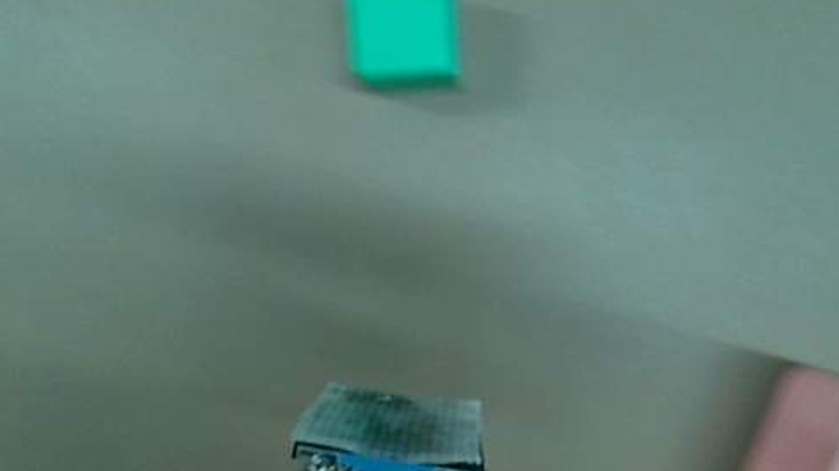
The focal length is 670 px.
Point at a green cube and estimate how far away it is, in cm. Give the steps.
Position in the image: (403, 24)
Endpoints: (349, 31), (456, 22)
Span in the image = √((456 - 349)² + (31 - 22)²) = 107 px
Real span ≈ 5.3 cm
Depth = focal length × real span / span in the image = 670 × 5.3 / 107 = 33.2 cm
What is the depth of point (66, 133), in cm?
40.0
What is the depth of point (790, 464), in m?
0.33
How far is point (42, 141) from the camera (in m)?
0.40
